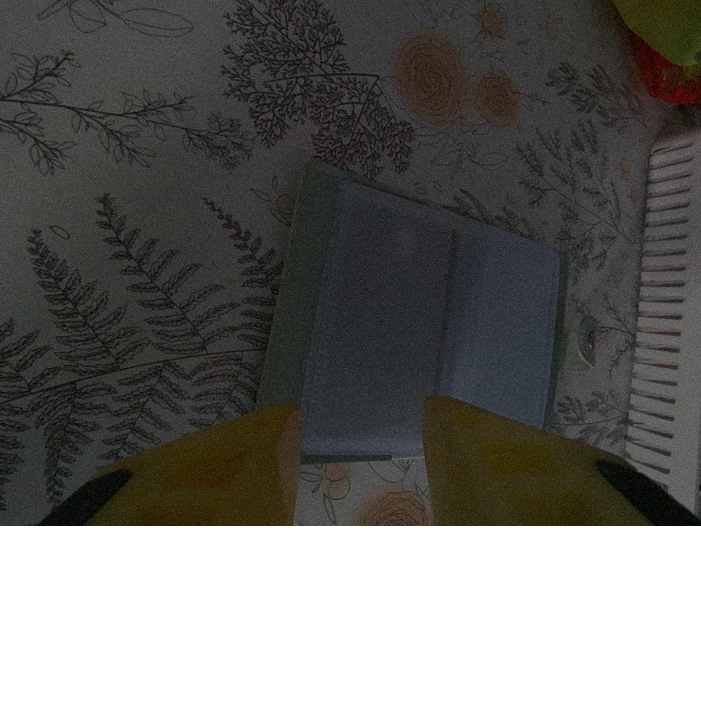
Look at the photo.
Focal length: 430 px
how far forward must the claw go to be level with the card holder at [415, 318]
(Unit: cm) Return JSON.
{"answer_cm": 7.2}
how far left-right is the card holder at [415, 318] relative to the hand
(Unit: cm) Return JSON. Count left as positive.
{"left_cm": -2.2}
